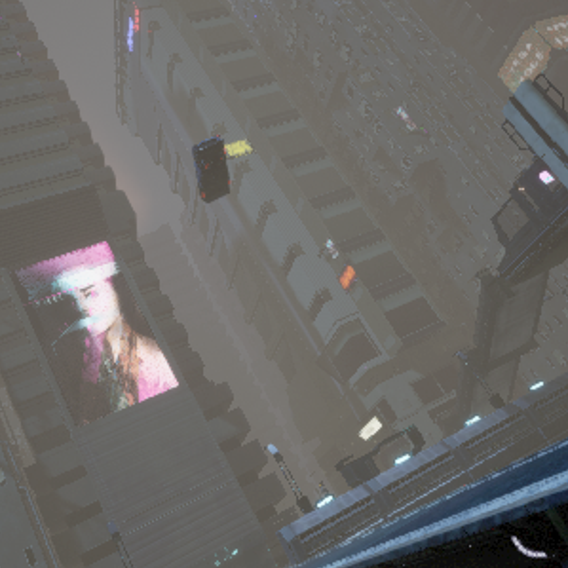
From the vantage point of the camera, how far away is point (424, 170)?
73.1 meters

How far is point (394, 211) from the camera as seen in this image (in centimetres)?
7868

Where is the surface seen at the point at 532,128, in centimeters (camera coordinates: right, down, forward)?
(1288, -792, 3343)

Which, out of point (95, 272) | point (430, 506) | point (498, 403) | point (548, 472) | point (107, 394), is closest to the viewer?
point (548, 472)

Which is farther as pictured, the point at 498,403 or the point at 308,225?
the point at 308,225

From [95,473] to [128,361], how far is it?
25.6 meters

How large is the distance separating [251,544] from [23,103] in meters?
41.2

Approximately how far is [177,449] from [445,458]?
18.9 metres

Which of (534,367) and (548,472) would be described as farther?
(534,367)

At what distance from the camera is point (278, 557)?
43507 millimetres

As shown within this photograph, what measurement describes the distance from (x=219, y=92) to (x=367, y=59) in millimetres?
18472

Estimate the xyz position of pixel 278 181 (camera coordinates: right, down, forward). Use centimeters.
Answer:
(-79, -1116, 6967)

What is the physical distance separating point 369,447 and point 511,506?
6109 centimetres

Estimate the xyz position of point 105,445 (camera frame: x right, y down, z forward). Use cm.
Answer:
(-1288, 1169, 4214)

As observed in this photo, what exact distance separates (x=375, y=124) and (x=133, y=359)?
1564 inches

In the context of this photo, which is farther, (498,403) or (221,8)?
(221,8)

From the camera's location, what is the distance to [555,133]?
32.4 metres

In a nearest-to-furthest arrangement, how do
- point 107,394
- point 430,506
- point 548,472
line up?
1. point 548,472
2. point 430,506
3. point 107,394

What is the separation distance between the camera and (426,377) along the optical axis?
61.3 m

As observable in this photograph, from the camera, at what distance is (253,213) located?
2785 inches

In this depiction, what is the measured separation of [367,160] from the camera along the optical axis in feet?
258

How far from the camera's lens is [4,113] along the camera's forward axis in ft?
171

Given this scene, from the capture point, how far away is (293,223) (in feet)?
222
